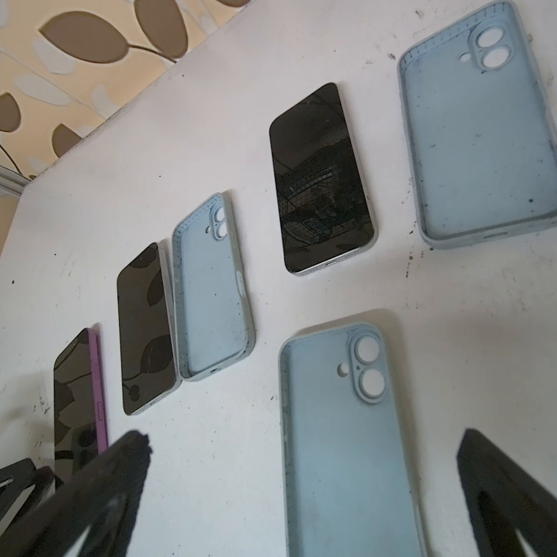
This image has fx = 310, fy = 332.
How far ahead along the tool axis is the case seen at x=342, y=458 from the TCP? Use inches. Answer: 2.0 inches
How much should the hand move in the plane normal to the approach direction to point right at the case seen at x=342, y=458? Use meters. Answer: 0.024 meters right and 0.081 meters down
